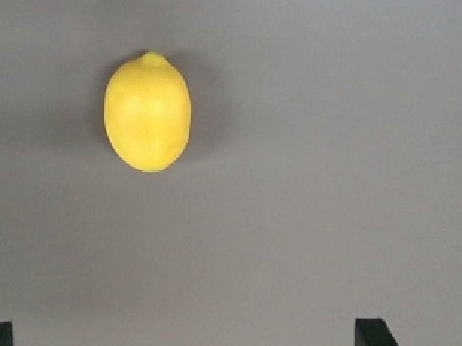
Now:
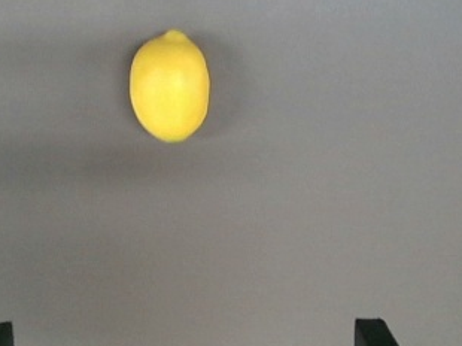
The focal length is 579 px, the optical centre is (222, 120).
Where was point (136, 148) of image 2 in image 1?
[112, 173]
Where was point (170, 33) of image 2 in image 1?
[148, 56]
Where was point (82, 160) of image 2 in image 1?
[54, 186]
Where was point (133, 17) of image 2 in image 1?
[107, 34]
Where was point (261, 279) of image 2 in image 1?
[246, 306]
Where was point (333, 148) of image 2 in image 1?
[322, 173]
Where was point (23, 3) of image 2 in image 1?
out of view
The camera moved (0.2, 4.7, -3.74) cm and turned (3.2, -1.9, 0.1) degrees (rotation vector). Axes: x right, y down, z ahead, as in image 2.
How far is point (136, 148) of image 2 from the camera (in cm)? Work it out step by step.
Match in image 1: (112, 173)
Lens distortion: small
Without the rotation = (112, 173) rotated by (-3.2, 1.9, -0.1) degrees = (131, 206)
Disparity in y = 206 − 148 = 58 px
Pixels from centre = 206 − 120 = 86 px
Depth = (focal length × move down − pixels from centre × move ahead) ÷ disparity = (579 × 4.7 − 86 × (-3.74)) ÷ 58 = (2721.3 − (-321.64)) ÷ 58 = 3042.94 ÷ 58 = 52.5 cm
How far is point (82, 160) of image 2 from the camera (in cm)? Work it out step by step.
Match in image 1: (54, 186)
Lens distortion: small
Without the rotation = (54, 186) rotated by (-3.2, 1.9, -0.1) degrees = (74, 219)
Disparity in y = 219 − 160 = 59 px
Pixels from centre = 219 − 120 = 99 px
Depth = (focal length × move down − pixels from centre × move ahead) ÷ disparity = (579 × 4.7 − 99 × (-3.74)) ÷ 59 = (2721.3 − (-370.26)) ÷ 59 = 3091.56 ÷ 59 = 52.4 cm
